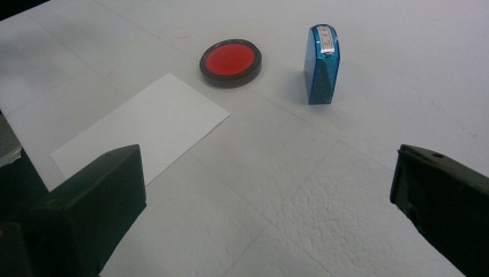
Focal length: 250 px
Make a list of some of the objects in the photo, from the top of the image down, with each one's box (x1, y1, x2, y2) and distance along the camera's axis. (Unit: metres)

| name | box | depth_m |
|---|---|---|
| blue plastic stamp | [304, 24, 340, 105] | 0.204 |
| red round ink pad | [200, 39, 262, 88] | 0.273 |
| white paper sheet | [51, 74, 228, 185] | 0.255 |

